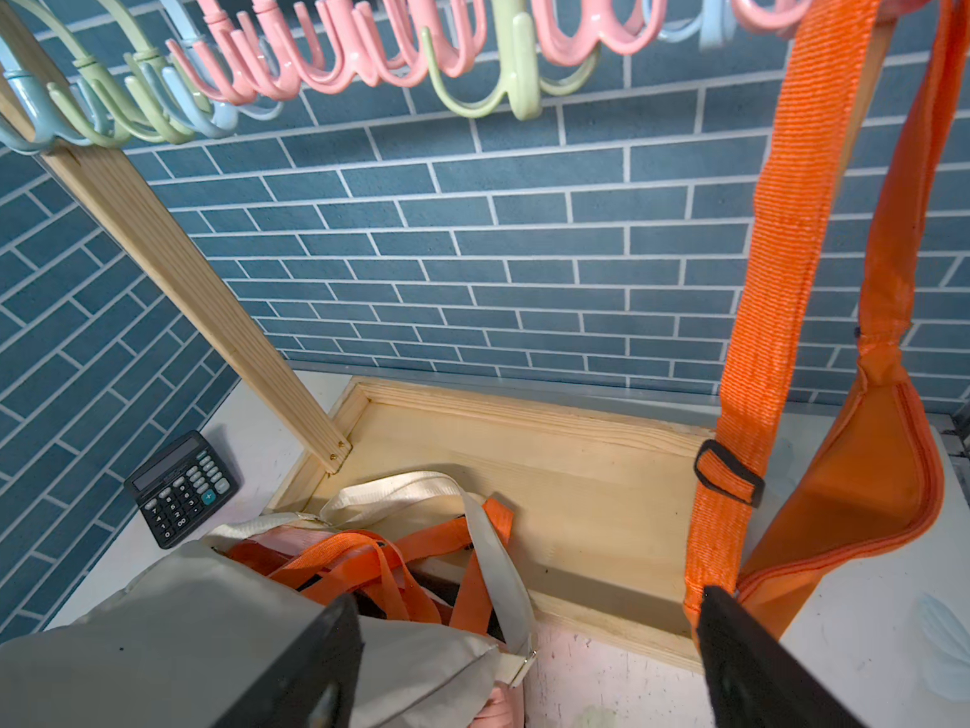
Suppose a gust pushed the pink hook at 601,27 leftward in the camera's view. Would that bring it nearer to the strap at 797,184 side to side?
no
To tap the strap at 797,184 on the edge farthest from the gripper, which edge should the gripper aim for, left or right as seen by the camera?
right
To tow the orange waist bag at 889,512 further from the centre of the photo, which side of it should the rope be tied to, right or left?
right
